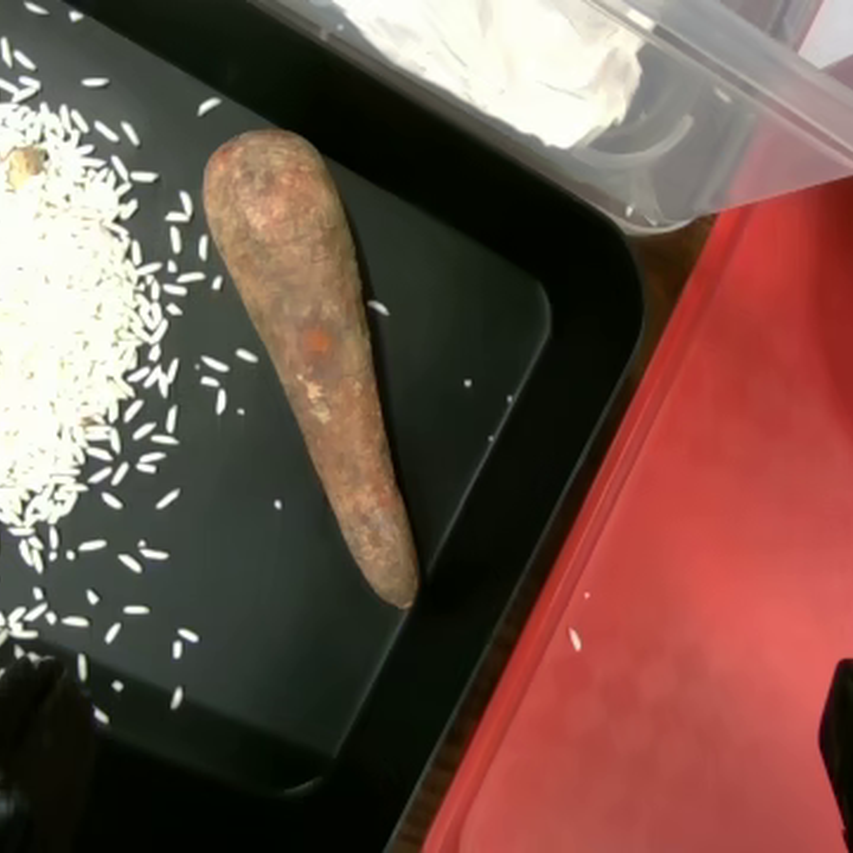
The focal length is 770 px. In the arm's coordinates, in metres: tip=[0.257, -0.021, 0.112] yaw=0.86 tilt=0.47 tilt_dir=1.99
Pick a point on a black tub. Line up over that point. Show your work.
Black tub: pixel (273, 768)
Where the gripper would land: (363, 545)
Offset right in the picture ≈ -0.023 m
Offset up in the picture ≈ -0.066 m
Picture right, in the arm's axes = (cos(yaw), sin(yaw)) = (cos(0.86), sin(0.86)) = (0.652, 0.758)
Picture up, in the arm's axes = (-sin(yaw), cos(yaw)) = (-0.758, 0.652)
Move = offset right · picture right + offset up · picture up = -0.023 · (0.652, 0.758) + (-0.066) · (-0.758, 0.652) = (0.035, -0.060) m
Goal = tip + move = (0.257, -0.021) + (0.035, -0.060) = (0.292, -0.081) m
Distance to move = √(0.035² + (-0.060)²) = 0.069 m
Lined up to begin with (within 0.02 m)? 0.069 ≥ 0.02, so no
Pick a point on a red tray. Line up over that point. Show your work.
Red tray: pixel (778, 553)
Where the gripper would land: (363, 545)
Offset right in the picture ≈ 0.134 m
Offset up in the picture ≈ -0.010 m
Picture right, in the arm's axes = (cos(yaw), sin(yaw)) = (cos(0.86), sin(0.86)) = (0.652, 0.758)
Picture up, in the arm's axes = (-sin(yaw), cos(yaw)) = (-0.758, 0.652)
Move = offset right · picture right + offset up · picture up = 0.134 · (0.652, 0.758) + (-0.010) · (-0.758, 0.652) = (0.095, 0.095) m
Goal = tip + move = (0.257, -0.021) + (0.095, 0.095) = (0.352, 0.074) m
Distance to move = √(0.095² + 0.095²) = 0.134 m
Lined up to begin with (within 0.02 m)? 0.134 ≥ 0.02, so no
